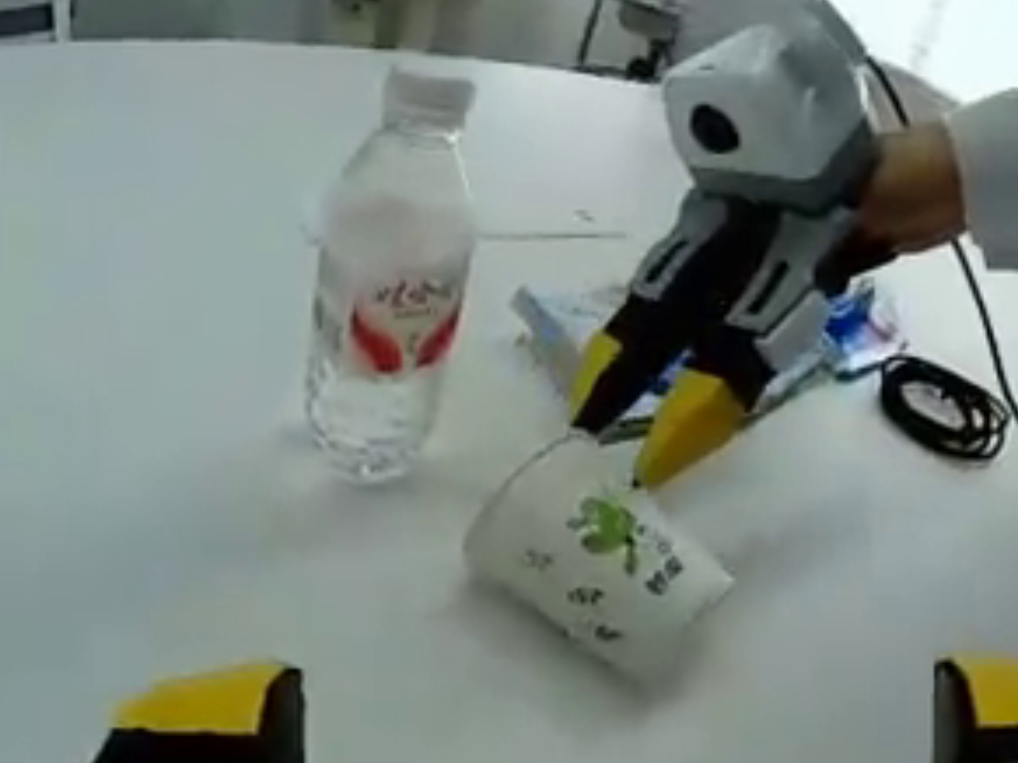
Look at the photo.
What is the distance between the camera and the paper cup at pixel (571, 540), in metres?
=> 0.255 metres.
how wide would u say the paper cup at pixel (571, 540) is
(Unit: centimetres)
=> 5.8 centimetres.
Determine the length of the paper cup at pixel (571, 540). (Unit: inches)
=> 3.3 inches.
